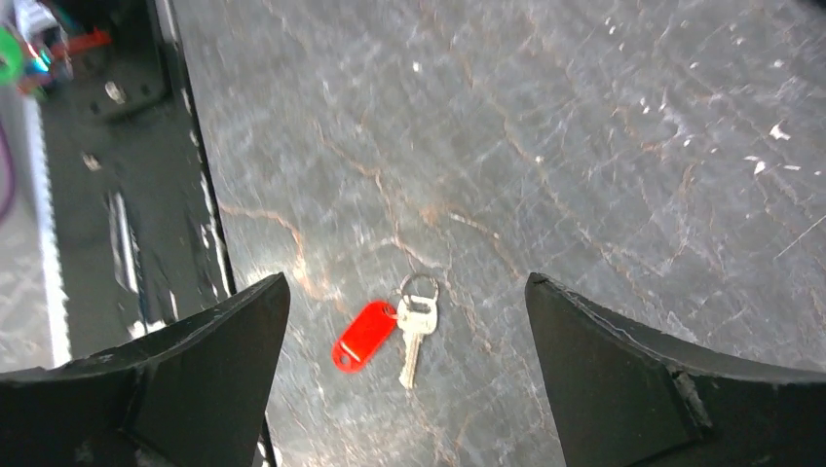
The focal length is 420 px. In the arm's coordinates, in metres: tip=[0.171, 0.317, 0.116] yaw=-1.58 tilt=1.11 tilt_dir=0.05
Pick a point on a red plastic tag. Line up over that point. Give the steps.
Red plastic tag: at (368, 331)
Spot straight below the gripper: (430, 302)
Gap right in the picture ~ -0.038 m
Gap up in the picture ~ -0.017 m
Picture right, in the arm's axes = (cos(yaw), sin(yaw)) = (cos(-1.58), sin(-1.58)) = (-0.009, -1.000)
Picture up, in the arm's axes = (-sin(yaw), cos(yaw)) = (1.000, -0.009)
Move = gap right * picture right + gap up * picture up = -0.038 * (-0.009, -1.000) + (-0.017) * (1.000, -0.009) = (-0.017, 0.038) m
Target = tip + move = (0.171, 0.317) + (-0.017, 0.038) = (0.154, 0.355) m
Length of the move = sqrt((-0.017)**2 + 0.038**2) = 0.042 m
Lined up already (within 0.02 m)? 0.042 >= 0.02, so no
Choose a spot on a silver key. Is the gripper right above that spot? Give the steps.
Silver key: at (417, 323)
Spot straight below the gripper: (430, 302)
Gap right in the picture ~ -0.008 m
Gap up in the picture ~ -0.013 m
Picture right, in the arm's axes = (cos(yaw), sin(yaw)) = (cos(-1.58), sin(-1.58)) = (-0.009, -1.000)
Picture up, in the arm's axes = (-sin(yaw), cos(yaw)) = (1.000, -0.009)
Move = gap right * picture right + gap up * picture up = -0.008 * (-0.009, -1.000) + (-0.013) * (1.000, -0.009) = (-0.013, 0.008) m
Target = tip + move = (0.171, 0.317) + (-0.013, 0.008) = (0.158, 0.325) m
Length of the move = sqrt((-0.013)**2 + 0.008**2) = 0.015 m
Lined up (within 0.02 m)? 0.015 < 0.02, so yes
